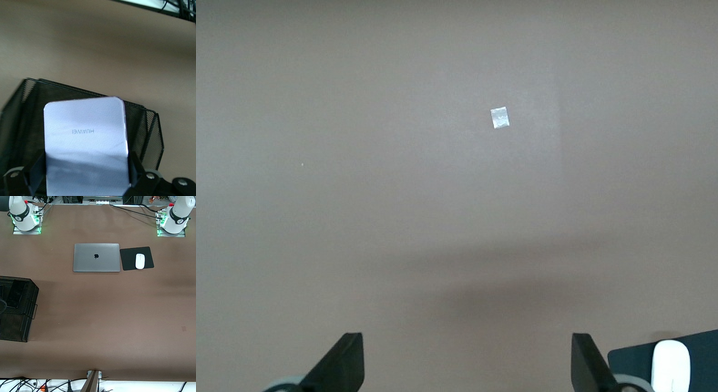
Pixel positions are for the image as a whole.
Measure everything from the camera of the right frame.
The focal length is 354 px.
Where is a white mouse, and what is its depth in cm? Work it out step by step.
Position in the image: (670, 371)
Endpoints: (652, 373), (690, 373)
Apparent size = 690 − 652 = 38 px
True size ≈ 5.8 cm
Distance from the camera = focal length × true size / apparent size = 354 × 5.8 / 38 = 54.0 cm
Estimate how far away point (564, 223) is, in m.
0.567
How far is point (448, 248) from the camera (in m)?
0.578
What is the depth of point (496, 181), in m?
0.565
